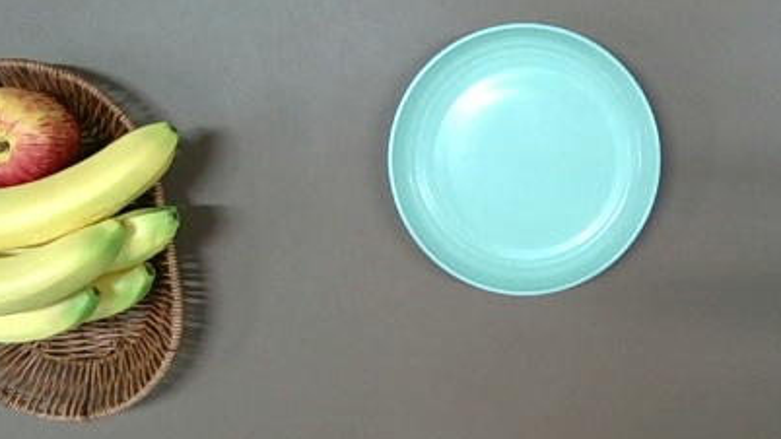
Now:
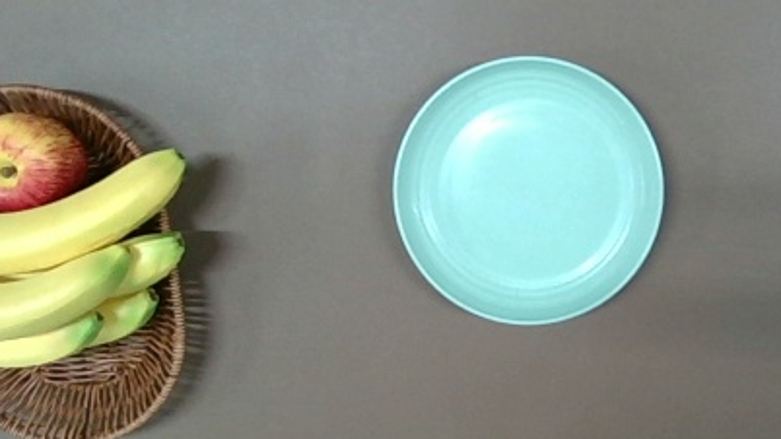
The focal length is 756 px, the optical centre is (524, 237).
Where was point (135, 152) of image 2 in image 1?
[127, 126]
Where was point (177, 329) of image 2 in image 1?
[175, 303]
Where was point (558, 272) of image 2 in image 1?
[555, 242]
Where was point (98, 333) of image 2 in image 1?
[95, 307]
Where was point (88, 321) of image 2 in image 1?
[85, 296]
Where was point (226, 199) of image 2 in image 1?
[221, 172]
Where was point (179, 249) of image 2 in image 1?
[175, 223]
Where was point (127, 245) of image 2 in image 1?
[122, 219]
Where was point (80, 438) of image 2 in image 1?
[82, 412]
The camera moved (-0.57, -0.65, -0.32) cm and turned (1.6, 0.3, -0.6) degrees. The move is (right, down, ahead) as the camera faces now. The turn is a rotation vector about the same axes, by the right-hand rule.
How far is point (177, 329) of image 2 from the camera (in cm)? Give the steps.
In image 1: (175, 303)
Lens distortion: small
Without the rotation = (175, 303) rotated by (-1.6, -0.3, 0.6) degrees = (168, 321)
Shift in x = 168 − 177 = -9 px, too small to triangulate
Estimated depth ≈ 57.1 cm
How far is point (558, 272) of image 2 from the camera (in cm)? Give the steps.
In image 1: (555, 242)
Lens distortion: small
Without the rotation = (555, 242) rotated by (-1.6, -0.3, 0.6) degrees = (551, 263)
Shift in y = 263 − 272 = -9 px, too small to triangulate
Estimated depth ≈ 58.2 cm
